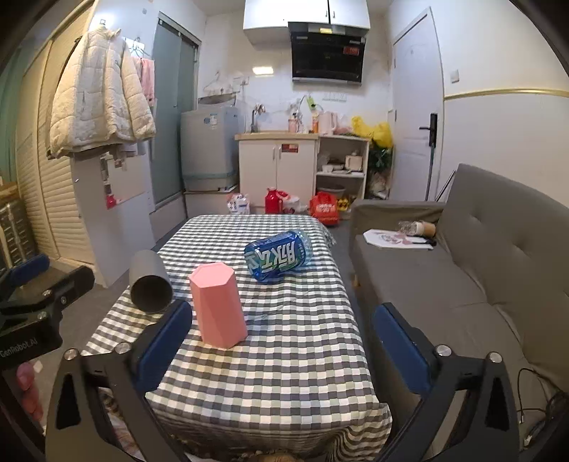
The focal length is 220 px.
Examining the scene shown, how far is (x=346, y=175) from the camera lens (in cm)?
196.1

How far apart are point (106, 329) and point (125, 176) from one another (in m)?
1.346

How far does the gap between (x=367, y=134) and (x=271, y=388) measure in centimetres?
219.5

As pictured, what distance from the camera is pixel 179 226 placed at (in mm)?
1922

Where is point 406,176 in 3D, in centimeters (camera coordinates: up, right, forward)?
(55.3, 108.0, 168.1)

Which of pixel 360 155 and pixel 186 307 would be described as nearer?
pixel 186 307

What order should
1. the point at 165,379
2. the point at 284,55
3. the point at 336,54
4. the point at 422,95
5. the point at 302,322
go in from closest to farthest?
the point at 165,379 → the point at 302,322 → the point at 422,95 → the point at 336,54 → the point at 284,55

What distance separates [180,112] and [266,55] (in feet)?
3.638

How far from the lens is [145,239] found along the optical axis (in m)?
1.445

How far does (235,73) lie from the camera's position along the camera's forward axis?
187.3cm

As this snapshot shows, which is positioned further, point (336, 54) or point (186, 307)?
point (336, 54)

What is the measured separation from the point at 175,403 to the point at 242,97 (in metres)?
2.533

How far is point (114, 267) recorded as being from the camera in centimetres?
110.0

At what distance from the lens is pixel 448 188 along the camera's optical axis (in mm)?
1036

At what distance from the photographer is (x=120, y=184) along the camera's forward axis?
111.8 centimetres

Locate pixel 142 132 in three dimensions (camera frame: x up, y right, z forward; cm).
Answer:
(58.9, -79.0, 92.1)

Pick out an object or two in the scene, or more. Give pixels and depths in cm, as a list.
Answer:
- blue plastic bottle (279, 256): 36.6 cm
- grey sofa (462, 276): 69.4 cm

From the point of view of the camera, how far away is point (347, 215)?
2051mm
